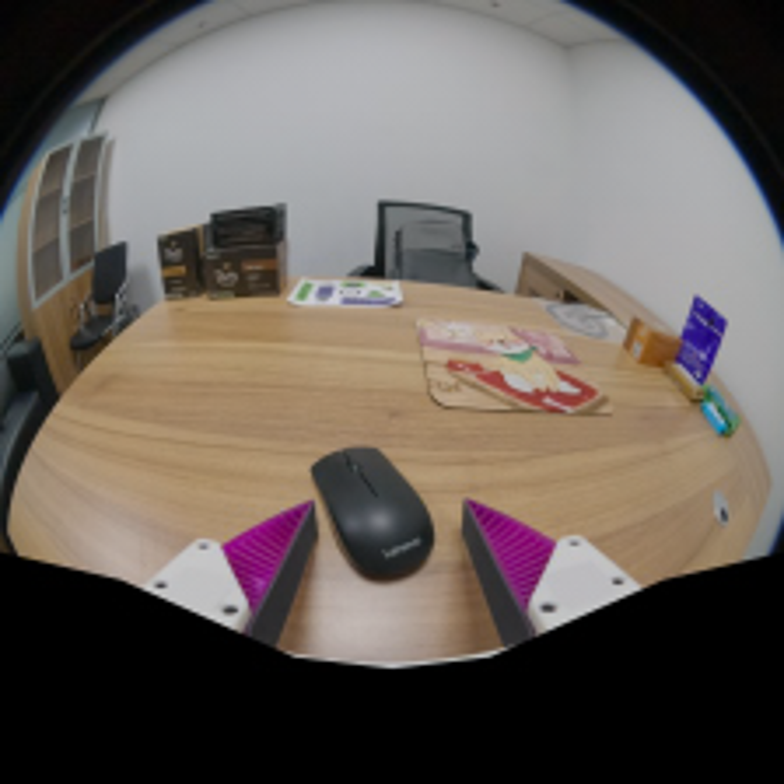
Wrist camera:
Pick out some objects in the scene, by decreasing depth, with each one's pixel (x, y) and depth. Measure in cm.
black mesh office chair: [428, 243], 111.7 cm
low wooden cabinet: [547, 278], 109.1 cm
white printed booklet: [306, 292], 53.0 cm
brown cardboard box: [243, 271], 47.2 cm
brown cardboard box: [180, 250], 43.4 cm
black computer mouse: [383, 523], 16.8 cm

